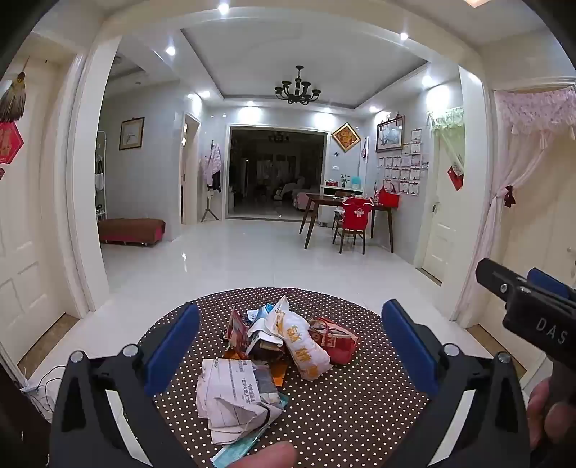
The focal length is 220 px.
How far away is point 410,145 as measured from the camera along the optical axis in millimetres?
2915

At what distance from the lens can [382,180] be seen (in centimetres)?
386.6

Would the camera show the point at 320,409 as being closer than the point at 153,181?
Yes

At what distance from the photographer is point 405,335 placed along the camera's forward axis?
0.295 feet

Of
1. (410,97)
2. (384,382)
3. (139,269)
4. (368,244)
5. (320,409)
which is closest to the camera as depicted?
(320,409)

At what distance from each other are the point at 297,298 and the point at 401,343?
19.52 inches

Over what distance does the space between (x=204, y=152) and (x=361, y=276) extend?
3992 mm

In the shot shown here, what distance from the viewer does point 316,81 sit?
3.162 m

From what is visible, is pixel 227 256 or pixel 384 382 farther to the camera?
pixel 227 256

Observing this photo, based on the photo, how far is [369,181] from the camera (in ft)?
14.504

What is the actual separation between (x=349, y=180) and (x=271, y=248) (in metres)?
2.718

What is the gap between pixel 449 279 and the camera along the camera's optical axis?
171.0cm

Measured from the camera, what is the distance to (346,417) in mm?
245

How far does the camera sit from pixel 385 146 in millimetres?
3709

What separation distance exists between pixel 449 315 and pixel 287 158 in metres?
5.095

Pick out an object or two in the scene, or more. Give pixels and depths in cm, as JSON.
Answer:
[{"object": "red packet", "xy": [335, 340], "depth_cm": 36.8}, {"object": "colourful wrapper", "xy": [238, 329], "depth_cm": 35.6}, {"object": "brown polka-dot cloth", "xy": [342, 407], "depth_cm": 26.4}]

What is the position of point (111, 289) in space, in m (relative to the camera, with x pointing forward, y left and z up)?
(1.620, 1.780, -0.471)

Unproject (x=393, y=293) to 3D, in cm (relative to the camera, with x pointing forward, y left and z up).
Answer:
(214.9, -107.9, -55.0)
